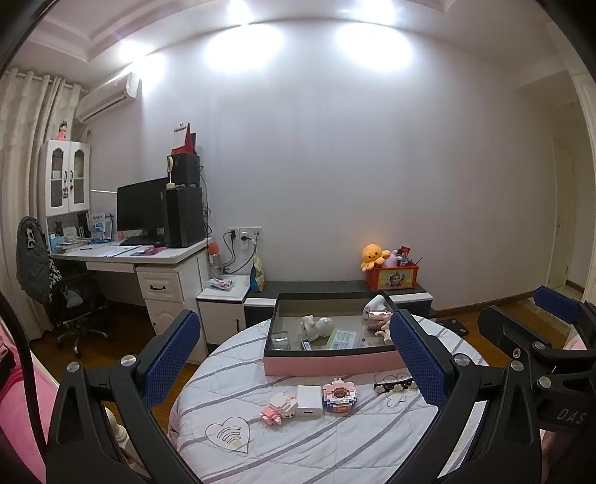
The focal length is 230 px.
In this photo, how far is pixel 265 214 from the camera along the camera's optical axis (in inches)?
59.49

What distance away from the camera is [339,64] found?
126.8 centimetres

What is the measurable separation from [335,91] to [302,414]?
1.71 metres

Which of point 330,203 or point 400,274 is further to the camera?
point 330,203

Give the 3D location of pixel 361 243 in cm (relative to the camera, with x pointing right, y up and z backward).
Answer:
(46.6, 1.1, -151.9)

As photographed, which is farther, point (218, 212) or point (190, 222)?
point (218, 212)

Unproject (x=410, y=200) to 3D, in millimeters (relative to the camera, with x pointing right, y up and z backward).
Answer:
(825, 314, -1441)

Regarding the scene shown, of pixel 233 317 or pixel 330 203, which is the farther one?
pixel 330 203

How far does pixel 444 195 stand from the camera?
1.41 meters

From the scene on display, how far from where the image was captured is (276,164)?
144.3cm

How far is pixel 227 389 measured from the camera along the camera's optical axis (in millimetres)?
306

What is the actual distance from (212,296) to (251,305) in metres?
0.25

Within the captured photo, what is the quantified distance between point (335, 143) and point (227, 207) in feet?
2.78

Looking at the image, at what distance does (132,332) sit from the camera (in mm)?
1445

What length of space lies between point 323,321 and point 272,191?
117.2cm

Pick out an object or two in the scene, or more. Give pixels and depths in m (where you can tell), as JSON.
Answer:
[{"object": "round table", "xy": [282, 450]}, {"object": "white charger", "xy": [308, 401], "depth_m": 0.269}]

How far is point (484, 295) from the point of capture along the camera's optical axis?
5.087ft

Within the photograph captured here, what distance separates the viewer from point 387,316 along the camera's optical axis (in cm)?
43.4
